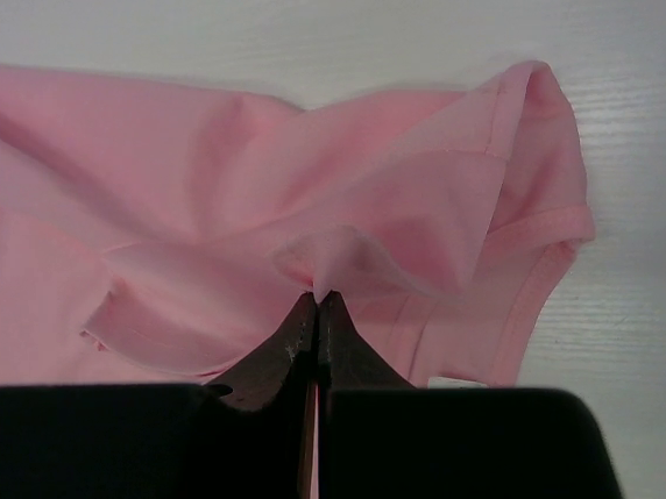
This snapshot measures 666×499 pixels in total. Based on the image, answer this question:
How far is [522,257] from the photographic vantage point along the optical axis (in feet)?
0.62

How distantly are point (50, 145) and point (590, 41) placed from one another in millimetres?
280

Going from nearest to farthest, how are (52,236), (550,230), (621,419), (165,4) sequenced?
(550,230) → (621,419) → (165,4) → (52,236)

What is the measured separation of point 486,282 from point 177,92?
18.0 cm

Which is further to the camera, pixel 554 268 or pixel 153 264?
pixel 153 264

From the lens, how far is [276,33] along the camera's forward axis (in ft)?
0.73

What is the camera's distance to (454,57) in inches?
7.94

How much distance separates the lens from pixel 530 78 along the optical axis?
0.576 feet

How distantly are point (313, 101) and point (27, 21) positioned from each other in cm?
18.4

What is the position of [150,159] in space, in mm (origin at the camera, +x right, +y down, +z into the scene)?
(-96, -47, 242)

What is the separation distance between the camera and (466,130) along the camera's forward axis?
17.7 cm

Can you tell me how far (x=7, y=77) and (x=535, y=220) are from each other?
299 millimetres

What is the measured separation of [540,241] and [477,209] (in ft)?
0.10

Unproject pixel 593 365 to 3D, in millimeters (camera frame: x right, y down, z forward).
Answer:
(118, 53, 205)

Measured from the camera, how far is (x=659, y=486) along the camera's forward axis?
20.6 centimetres

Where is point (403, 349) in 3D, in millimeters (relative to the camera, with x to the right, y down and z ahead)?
(32, 45, 208)

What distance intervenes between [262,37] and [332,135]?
0.213 ft

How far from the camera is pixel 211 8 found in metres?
0.23

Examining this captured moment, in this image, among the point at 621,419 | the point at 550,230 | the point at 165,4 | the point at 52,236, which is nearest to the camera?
the point at 550,230

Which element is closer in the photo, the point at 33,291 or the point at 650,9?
the point at 650,9

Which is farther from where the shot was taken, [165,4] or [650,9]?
[165,4]

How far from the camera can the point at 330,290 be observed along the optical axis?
14.9cm

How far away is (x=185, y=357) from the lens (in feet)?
0.76
